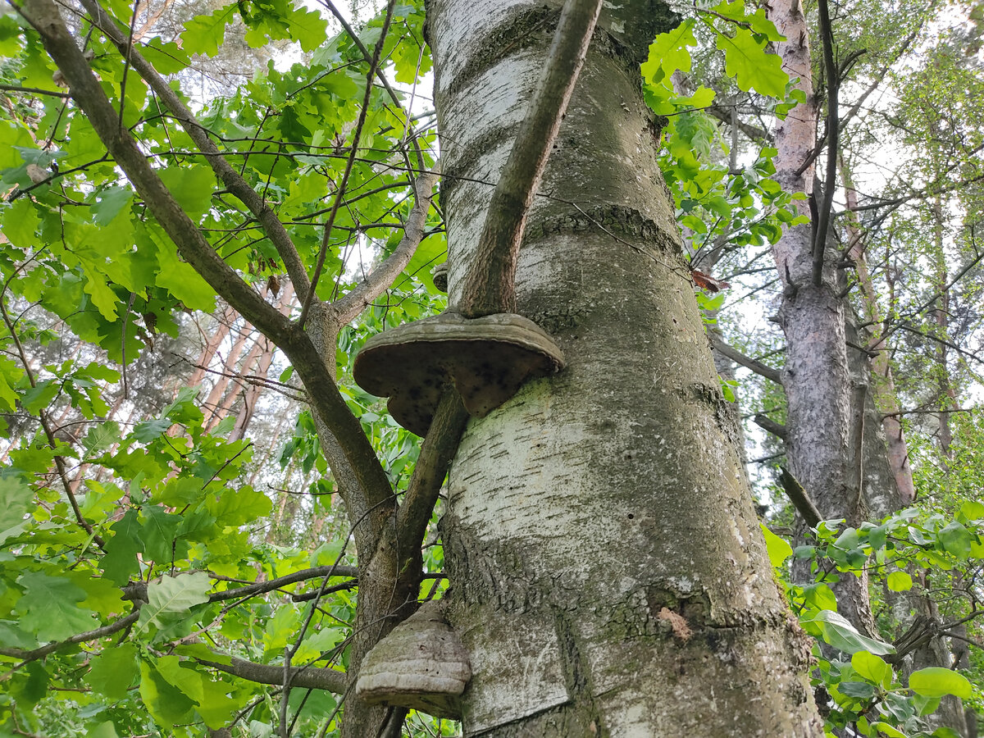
In the real scene, the green oak leaf seen at (52, 607) and the spot at pixel (565, 610) are separated by 47.1 centimetres, point to point.
The green oak leaf seen at (52, 607) has a depth from the camera of 66.8 centimetres.
The brown fungus cap seen at (456, 362) has a depth from the camera of 75.9 centimetres.
